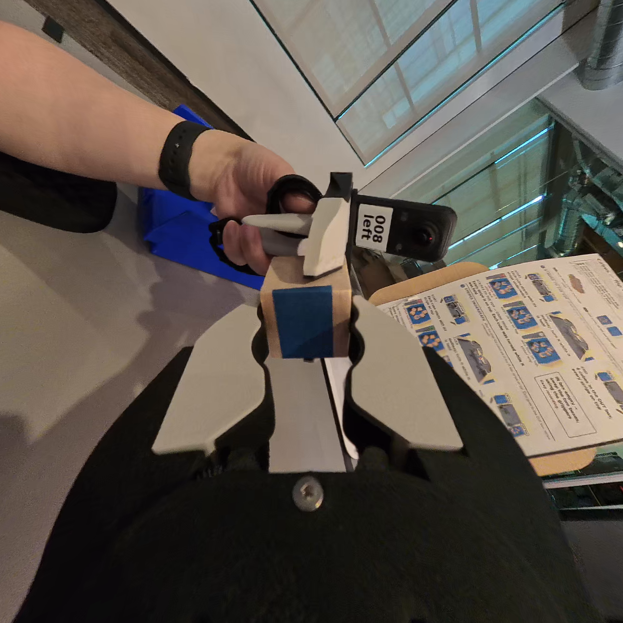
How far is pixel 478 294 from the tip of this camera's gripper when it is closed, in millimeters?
430

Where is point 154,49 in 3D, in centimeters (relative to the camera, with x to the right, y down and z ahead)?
(-117.8, -196.4, 195.9)

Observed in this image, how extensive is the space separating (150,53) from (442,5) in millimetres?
2363

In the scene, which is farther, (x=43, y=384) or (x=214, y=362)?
(x=43, y=384)

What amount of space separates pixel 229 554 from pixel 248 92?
307.4cm

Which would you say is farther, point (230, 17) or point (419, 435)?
point (230, 17)

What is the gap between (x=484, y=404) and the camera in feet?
0.237

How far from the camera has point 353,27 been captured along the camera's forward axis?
2.142m

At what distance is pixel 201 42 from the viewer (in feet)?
6.515

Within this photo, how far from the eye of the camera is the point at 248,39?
2.028 meters

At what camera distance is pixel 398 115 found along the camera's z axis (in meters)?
2.835

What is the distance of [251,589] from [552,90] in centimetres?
400.5

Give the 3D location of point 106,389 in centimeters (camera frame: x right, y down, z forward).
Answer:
(-18.9, 7.2, 24.1)

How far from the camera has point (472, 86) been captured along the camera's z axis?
8.827 ft

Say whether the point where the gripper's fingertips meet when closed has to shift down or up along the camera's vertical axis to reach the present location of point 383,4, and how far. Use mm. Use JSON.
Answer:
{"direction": "up", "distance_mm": 2414}

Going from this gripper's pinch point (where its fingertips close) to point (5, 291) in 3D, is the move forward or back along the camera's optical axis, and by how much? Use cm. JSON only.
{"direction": "forward", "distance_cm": 7.2}

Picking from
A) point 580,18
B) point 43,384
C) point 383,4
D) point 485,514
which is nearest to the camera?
point 485,514

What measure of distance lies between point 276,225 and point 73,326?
235 millimetres

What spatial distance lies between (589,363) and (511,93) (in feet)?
11.548

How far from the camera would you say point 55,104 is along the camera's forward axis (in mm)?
209

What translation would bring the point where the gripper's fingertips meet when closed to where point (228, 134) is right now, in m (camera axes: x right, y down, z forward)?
(-0.070, -0.144, 0.077)

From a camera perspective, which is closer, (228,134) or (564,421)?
(228,134)

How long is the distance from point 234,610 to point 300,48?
10.180 ft

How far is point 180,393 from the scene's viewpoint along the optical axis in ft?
0.248

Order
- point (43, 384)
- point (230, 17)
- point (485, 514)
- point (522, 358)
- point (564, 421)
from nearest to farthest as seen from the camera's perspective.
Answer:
point (485, 514), point (43, 384), point (564, 421), point (522, 358), point (230, 17)

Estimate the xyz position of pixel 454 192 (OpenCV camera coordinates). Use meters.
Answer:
(2.212, -1.836, 4.036)

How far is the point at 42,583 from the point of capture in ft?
0.140
